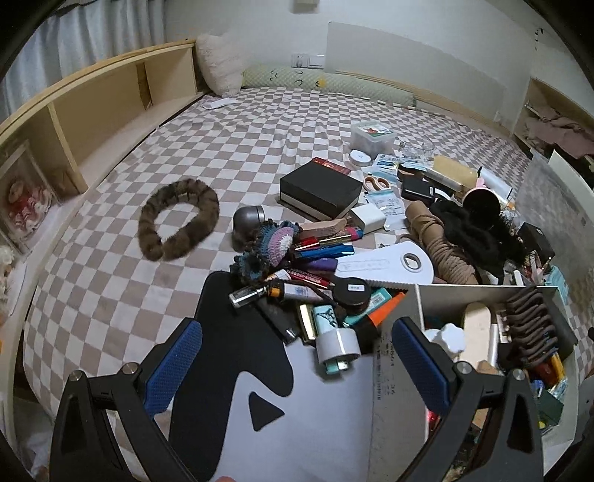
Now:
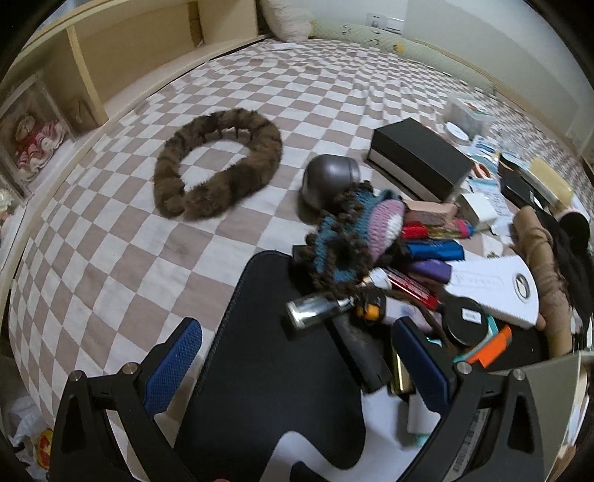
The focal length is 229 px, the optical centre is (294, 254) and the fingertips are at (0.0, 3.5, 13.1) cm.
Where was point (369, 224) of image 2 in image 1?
[268, 244]
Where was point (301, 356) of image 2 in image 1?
[242, 325]
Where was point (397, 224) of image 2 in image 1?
[287, 241]
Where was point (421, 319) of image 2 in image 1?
[313, 293]
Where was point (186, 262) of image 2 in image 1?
[169, 285]
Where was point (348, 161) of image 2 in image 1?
[257, 208]
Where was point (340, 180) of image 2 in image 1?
[252, 221]
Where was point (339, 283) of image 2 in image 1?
[254, 279]
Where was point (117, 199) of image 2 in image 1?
[113, 251]
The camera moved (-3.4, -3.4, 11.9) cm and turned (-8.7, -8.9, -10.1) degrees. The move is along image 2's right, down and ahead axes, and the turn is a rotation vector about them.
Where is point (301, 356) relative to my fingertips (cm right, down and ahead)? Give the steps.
In image 1: (242, 325)
Lens distortion: small
Corrected for the turn = (242, 325) rotated by (8.7, 8.9, 10.1) degrees = (271, 281)
Parallax in y = 281 − 356 = -75 px
Pixels from centre = 281 − 254 = 27 px
Depth = (focal length × move down − pixels from centre × move ahead) / parallax = (229 × (-3.4) − 27 × 11.9) / (-75) = (-778.6 − 321.3) / (-75) = -1099.9 / (-75) = 14.7 cm
Right of the camera ≈ 0.5 cm
Down from the camera ≈ 7.1 cm
Offset = (right, down, depth) − fingertips = (0.5, 7.1, 14.7) − (0.0, 3.5, 13.1) = (0.5, 3.6, 1.6) cm
Would the fingertips close on that exact spot? no
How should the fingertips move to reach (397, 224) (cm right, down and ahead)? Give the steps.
In image 1: (287, 241)
Lens distortion: too large to triangulate
Depth ≈ 15.4 cm
Right of the camera ≈ 7.4 cm
Down from the camera ≈ -2.2 cm
Offset = (right, down, depth) − fingertips = (7.4, -2.2, 15.4) − (0.0, 3.5, 13.1) = (7.4, -5.7, 2.3) cm
Would the fingertips close on that exact spot? no
